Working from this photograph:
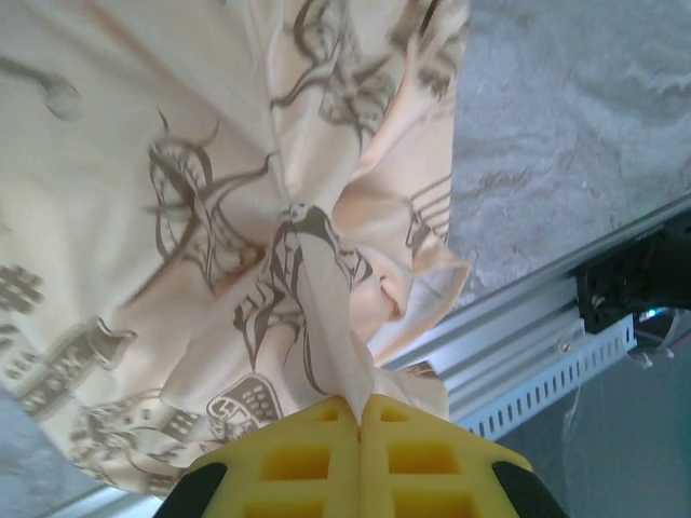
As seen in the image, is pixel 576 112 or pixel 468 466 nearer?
pixel 468 466

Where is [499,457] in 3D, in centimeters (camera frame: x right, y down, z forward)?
(2.2, 3.0, 6.3)

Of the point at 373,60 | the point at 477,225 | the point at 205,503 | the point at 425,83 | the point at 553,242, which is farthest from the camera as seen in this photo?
the point at 553,242

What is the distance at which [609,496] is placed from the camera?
45.9 centimetres

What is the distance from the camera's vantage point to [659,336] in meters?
0.447

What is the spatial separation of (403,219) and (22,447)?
0.762 ft

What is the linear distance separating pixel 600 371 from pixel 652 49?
299mm

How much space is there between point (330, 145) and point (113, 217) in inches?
4.17

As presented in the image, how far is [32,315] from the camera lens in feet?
0.630

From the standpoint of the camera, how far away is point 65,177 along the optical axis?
18.5 centimetres

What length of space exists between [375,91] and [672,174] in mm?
367

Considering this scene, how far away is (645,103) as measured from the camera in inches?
14.75

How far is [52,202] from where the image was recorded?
185mm

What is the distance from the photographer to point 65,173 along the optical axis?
18.4 centimetres

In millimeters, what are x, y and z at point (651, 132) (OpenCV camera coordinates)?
(277, -117, 386)

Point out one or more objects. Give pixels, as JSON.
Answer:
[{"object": "shirt", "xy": [324, 313]}]

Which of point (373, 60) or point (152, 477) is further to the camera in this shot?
point (152, 477)

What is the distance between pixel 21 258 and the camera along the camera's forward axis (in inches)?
7.26
